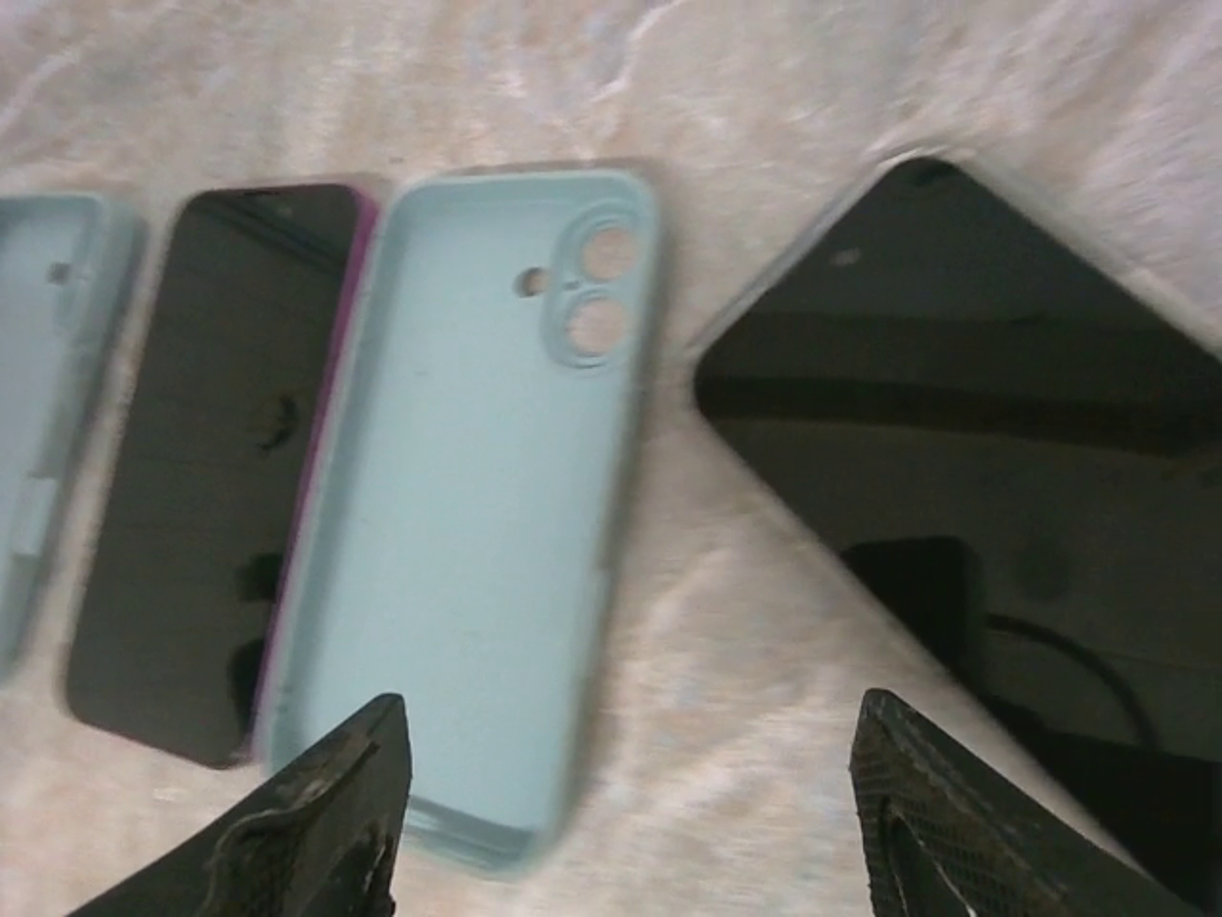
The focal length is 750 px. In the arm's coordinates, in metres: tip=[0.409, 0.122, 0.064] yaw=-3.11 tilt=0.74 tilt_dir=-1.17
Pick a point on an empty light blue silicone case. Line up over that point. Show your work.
Empty light blue silicone case: at (480, 518)
Spot straight below the gripper: (724, 698)
Offset right in the image ≈ -0.055 m
Offset up in the image ≈ 0.038 m
Image right, in the arm's axes = (cos(yaw), sin(yaw)) = (cos(-3.11), sin(-3.11)) = (-1.000, -0.032)
Image up, in the arm's axes = (-sin(yaw), cos(yaw)) = (0.032, -1.000)
Move = offset right · image right + offset up · image up = -0.055 · (-1.000, -0.032) + 0.038 · (0.032, -1.000) = (0.056, -0.036) m
Goal = tip + move = (0.409, 0.122) + (0.056, -0.036) = (0.465, 0.086) m
Length of the move = √(0.056² + (-0.036)²) = 0.067 m
Already lined up (within 0.02 m)? 0.067 ≥ 0.02, so no
